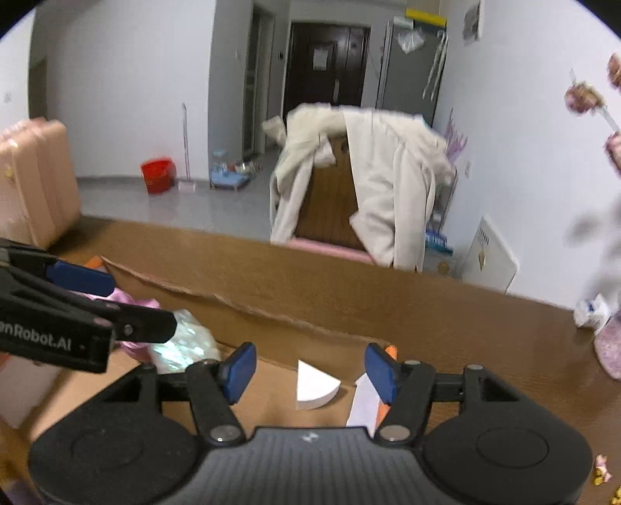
Is distance camera to the point at [269, 58] smaller than 660 centimeters? Answer: yep
When you look at this photo, can you tell me which of the two, the point at [190, 199] or the point at [528, 200], is positioned farther away from the camera that took it? Answer: point at [190, 199]
How far away from the viewer does the point at [278, 182] sit? Use centimeters. Round it. Answer: 86
I'm trying to tell which is farther from the camera, the point at [199, 98] or the point at [319, 412]. Answer: point at [199, 98]
In this picture, how far from the camera is the point at [450, 395]? Use centimeters. Round it. Answer: 9
